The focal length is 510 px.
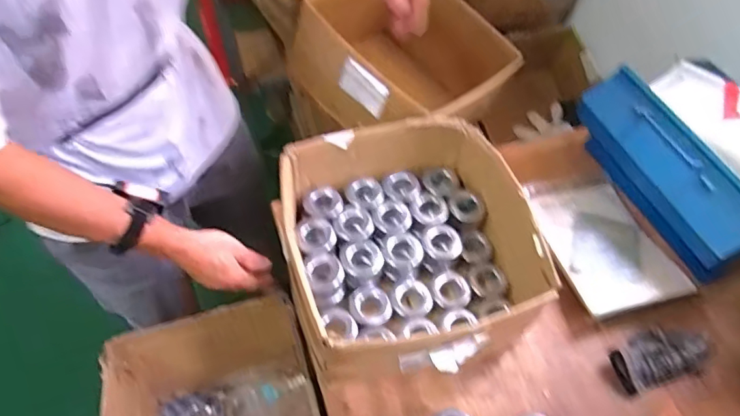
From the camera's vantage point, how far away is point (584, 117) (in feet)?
2.901

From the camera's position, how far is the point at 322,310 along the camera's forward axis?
766 mm

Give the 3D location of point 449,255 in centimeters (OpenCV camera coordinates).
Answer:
(12.3, 7.4, 78.7)

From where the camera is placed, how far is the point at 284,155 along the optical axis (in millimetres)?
759

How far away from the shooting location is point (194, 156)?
82.6 cm

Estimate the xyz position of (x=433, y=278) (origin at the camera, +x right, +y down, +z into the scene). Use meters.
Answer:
(0.098, 0.108, 0.790)

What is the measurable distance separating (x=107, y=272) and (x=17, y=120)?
0.330 m

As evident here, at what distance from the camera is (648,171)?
796 mm

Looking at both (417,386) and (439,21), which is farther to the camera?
(439,21)

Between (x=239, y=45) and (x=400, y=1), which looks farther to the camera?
(x=239, y=45)

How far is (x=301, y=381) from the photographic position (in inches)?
39.24

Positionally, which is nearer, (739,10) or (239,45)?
(739,10)

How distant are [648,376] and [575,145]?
0.480m

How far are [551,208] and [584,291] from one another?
16.9 centimetres

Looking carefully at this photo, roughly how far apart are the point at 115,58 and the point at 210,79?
0.207 meters

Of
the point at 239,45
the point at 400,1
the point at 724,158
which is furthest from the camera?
the point at 239,45

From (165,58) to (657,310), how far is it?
811 mm

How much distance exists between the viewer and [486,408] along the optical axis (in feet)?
2.383

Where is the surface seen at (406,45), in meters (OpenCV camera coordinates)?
(0.085, -0.382, 1.199)

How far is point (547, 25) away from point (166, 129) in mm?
902

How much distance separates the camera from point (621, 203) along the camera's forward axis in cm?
91.7

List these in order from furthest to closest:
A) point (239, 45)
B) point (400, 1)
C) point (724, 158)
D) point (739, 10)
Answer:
1. point (239, 45)
2. point (739, 10)
3. point (724, 158)
4. point (400, 1)

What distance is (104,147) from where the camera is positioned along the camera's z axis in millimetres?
705
